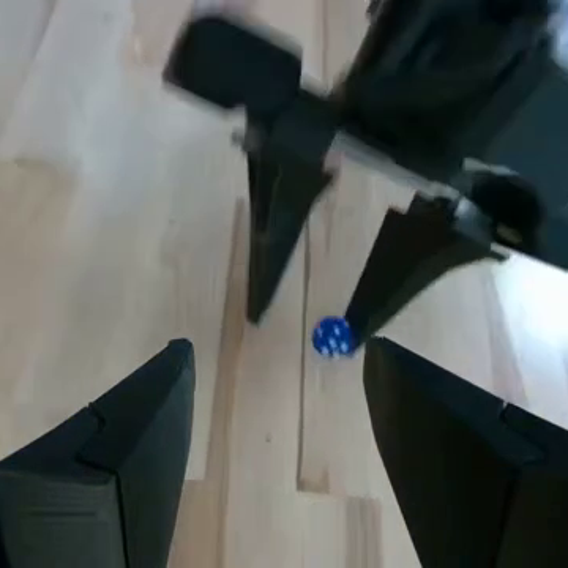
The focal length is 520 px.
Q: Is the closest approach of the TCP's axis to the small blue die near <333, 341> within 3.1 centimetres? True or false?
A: False.
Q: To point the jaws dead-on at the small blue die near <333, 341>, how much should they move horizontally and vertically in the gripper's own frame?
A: Right: 3.0 centimetres; down: 5.1 centimetres.
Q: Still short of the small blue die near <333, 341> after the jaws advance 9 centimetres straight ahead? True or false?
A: True.
